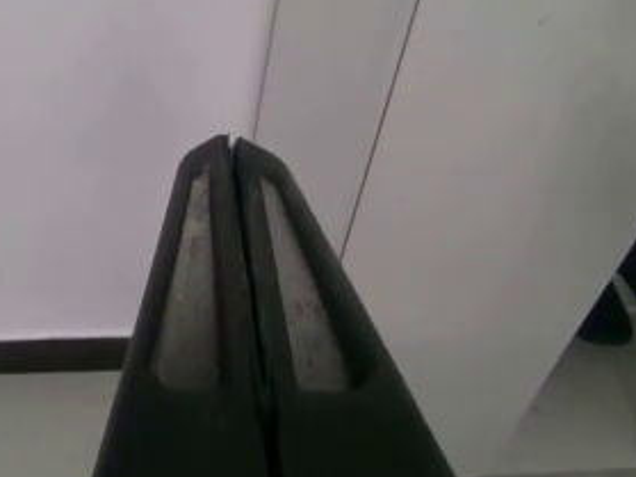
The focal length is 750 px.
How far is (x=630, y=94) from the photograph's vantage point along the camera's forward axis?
60.8 cm

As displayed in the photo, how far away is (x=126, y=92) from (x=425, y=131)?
413 mm

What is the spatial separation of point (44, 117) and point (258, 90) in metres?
0.259

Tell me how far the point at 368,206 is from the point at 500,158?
108 millimetres

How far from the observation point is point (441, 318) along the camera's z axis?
760 millimetres

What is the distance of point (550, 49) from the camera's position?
55.6 cm

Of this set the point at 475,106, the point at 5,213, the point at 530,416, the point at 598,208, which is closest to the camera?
the point at 475,106

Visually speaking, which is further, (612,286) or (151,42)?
(612,286)

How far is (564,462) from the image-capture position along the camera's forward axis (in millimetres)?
1102

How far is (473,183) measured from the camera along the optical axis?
2.080 feet

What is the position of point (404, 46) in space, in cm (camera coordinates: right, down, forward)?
(5.6, -13.1, 52.2)

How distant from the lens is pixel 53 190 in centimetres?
91.8

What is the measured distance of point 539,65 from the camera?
1.849 feet

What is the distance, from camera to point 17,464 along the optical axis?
1.046 m

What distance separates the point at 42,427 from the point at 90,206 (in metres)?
0.376

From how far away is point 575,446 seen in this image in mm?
1121

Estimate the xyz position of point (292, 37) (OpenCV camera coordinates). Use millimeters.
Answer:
(-27, -204, 757)

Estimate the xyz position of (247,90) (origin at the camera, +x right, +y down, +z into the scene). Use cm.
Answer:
(-8.6, -17.8, 88.9)

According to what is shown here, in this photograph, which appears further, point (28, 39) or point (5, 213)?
point (5, 213)

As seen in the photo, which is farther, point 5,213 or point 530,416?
point 530,416

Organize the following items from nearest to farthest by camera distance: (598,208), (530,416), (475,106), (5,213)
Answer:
(475,106)
(598,208)
(5,213)
(530,416)

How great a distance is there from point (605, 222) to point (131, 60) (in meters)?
0.505

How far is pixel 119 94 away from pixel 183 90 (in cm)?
7.6
